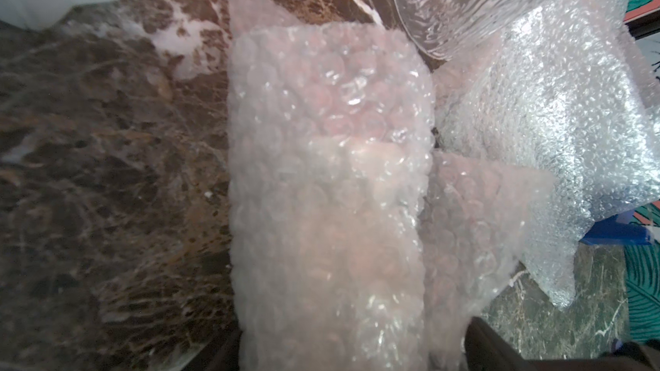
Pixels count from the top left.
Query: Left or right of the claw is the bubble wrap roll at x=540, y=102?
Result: Right!
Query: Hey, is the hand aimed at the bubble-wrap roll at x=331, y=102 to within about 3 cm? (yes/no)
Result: No
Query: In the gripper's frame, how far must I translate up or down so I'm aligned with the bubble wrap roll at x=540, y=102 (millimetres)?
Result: The gripper should go 38 mm up.
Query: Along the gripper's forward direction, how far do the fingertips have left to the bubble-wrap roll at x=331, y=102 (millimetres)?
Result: 14 mm in the pointing direction.
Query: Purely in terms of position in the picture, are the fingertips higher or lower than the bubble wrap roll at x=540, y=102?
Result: The fingertips are lower in the picture.
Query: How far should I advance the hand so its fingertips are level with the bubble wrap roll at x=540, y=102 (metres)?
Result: 0.216 m or so.
